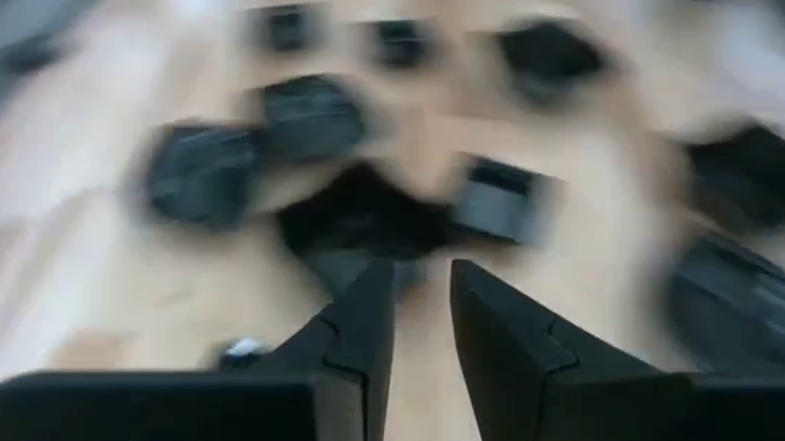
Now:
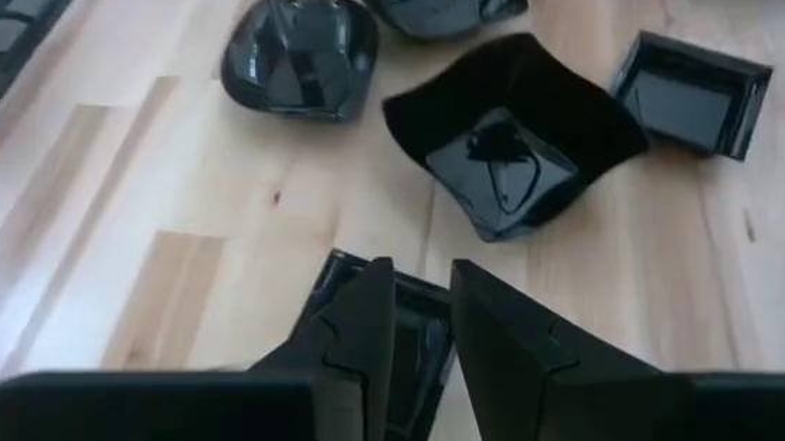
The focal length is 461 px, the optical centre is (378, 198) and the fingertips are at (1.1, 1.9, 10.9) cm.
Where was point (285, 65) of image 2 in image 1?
[191, 184]
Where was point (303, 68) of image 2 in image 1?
[206, 186]
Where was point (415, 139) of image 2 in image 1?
[296, 239]
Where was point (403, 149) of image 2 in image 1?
[289, 247]
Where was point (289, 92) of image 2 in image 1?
[192, 206]
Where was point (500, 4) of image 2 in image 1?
[359, 133]
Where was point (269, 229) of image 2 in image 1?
[172, 323]
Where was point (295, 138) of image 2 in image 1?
[194, 243]
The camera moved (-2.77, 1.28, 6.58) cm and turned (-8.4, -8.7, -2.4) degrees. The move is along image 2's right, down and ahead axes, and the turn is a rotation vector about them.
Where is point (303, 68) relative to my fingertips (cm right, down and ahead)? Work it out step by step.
Match in image 1: (206, 186)
Lens distortion: small
Without the rotation = (206, 186) rotated by (8.4, 8.7, 2.4) degrees = (282, 114)
Shift in y = 114 − 68 = 46 px
Pixels from centre = 114 − 198 = -84 px
Depth = (focal length × move down − pixels from centre × move ahead) / shift = (461 × 1.28 − (-84) × 6.58) / 46 = (590.08 − (-552.72)) / 46 = 1142.8 / 46 = 24.8 cm
Right of the camera = (x − centre x) × depth / focal length = (303 − 378) × 24.8 / 461 = -4.0 cm
Down from the camera = (y − centre y) × depth / focal length = (68 − 198) × 24.8 / 461 = -7.0 cm
Offset = (right, down, depth) − fingertips = (-4.0, -7.0, 24.8) − (1.1, 1.9, 10.9) = (-5.1, -8.9, 13.9) cm
Between the fingers? no
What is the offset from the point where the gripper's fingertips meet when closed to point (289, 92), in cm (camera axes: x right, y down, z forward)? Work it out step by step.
Match in image 1: (192, 206)
Lens distortion: small
Without the rotation = (192, 206) rotated by (8.4, 8.7, 2.4) degrees = (269, 133)
Shift in y = 133 − 92 = 41 px
Pixels from centre = 133 − 198 = -65 px
Depth = (focal length × move down − pixels from centre × move ahead) / shift = (461 × 1.28 − (-65) × 6.58) / 41 = (590.08 − (-427.7)) / 41 = 1017.78 / 41 = 24.8 cm
Right of the camera = (x − centre x) × depth / focal length = (289 − 378) × 24.8 / 461 = -4.8 cm
Down from the camera = (y − centre y) × depth / focal length = (92 − 198) × 24.8 / 461 = -5.7 cm
Offset = (right, down, depth) − fingertips = (-4.8, -5.7, 24.8) − (1.1, 1.9, 10.9) = (-5.9, -7.6, 13.9) cm
Between the fingers? no
